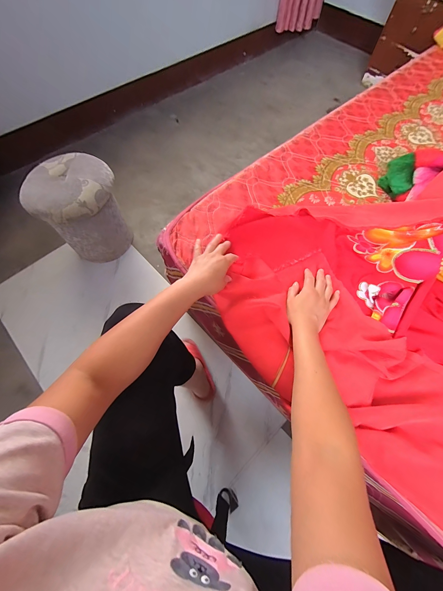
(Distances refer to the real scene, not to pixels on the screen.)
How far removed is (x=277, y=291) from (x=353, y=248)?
22.5 cm

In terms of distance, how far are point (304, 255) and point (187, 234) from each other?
294 mm

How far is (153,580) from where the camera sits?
21.1 cm

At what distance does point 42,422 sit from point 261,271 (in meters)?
0.446

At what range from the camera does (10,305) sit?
38.35 inches

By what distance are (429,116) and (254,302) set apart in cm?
93.2

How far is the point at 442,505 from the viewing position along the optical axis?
0.403 m

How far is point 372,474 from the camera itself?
1.369 feet

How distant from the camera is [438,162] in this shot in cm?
58.5

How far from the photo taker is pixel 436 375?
471mm

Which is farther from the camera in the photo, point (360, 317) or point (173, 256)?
point (173, 256)

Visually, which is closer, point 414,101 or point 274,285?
point 274,285

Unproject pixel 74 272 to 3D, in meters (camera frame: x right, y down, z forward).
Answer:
(-0.626, -0.098, 1.045)

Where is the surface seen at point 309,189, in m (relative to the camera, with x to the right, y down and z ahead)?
(0.246, -0.295, 0.684)

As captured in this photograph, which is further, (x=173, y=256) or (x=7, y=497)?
(x=173, y=256)

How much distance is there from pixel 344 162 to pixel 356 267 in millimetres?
372

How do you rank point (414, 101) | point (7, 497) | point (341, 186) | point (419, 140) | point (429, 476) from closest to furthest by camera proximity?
point (7, 497), point (429, 476), point (341, 186), point (419, 140), point (414, 101)

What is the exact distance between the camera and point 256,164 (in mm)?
726

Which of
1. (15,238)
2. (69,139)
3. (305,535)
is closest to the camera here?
(305,535)

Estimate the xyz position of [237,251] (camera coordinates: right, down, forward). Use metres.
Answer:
(0.039, -0.105, 0.586)

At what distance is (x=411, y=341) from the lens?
507 mm

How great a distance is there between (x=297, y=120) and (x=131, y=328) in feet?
5.505

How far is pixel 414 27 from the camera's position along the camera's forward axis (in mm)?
1280
